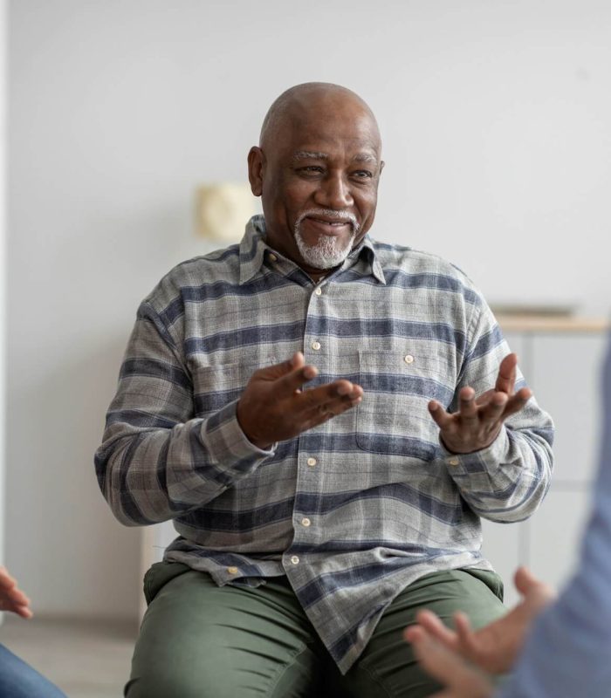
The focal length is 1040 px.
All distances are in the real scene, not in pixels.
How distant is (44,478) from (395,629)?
247 centimetres

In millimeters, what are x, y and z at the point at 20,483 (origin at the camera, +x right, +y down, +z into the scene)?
(-1051, 497, 3836)

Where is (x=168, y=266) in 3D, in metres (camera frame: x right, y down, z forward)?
(-0.50, -0.30, 3.77)

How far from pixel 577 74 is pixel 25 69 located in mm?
2004

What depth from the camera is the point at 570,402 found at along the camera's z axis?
3.43 metres

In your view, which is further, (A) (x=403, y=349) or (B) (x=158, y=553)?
(B) (x=158, y=553)

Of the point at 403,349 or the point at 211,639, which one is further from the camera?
the point at 403,349

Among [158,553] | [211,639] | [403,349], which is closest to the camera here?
[211,639]

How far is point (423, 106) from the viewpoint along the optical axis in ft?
12.4

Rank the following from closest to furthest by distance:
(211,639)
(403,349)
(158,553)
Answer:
(211,639)
(403,349)
(158,553)

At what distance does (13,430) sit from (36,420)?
93mm

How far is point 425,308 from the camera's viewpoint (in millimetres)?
1921

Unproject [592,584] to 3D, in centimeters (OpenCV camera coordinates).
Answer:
(21, 17, 77)

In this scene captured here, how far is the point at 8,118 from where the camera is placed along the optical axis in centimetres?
375

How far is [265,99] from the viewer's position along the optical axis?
3762 mm

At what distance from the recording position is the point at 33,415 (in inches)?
150

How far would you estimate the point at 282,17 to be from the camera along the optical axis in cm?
375

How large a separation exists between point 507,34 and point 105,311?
177 centimetres

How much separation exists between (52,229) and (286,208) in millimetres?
2016

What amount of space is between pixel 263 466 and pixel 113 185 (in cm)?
222

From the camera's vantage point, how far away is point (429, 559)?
1.75m

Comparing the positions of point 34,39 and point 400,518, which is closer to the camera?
point 400,518

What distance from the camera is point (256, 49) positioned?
3.75 metres
